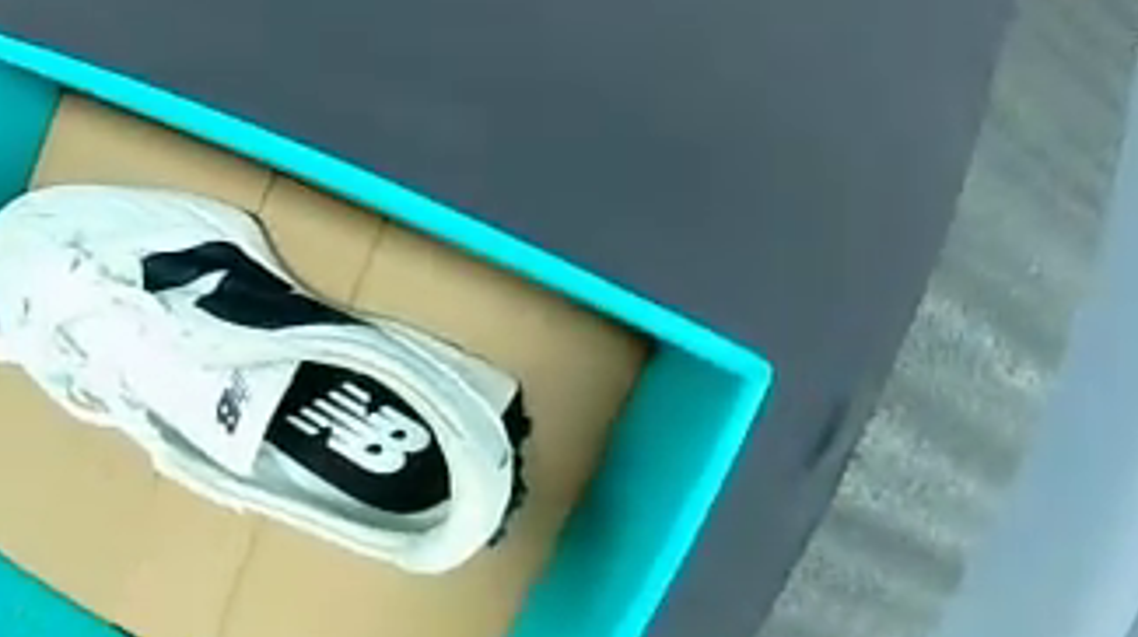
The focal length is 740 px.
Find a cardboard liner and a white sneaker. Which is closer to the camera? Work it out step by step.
Cardboard liner: at (190, 589), depth: about 38.2 cm
White sneaker: at (264, 379), depth: about 27.1 cm
Depths: 27.1 < 38.2
Closer: white sneaker
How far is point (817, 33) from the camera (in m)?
0.341
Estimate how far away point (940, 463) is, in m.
0.375
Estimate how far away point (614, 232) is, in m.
0.357
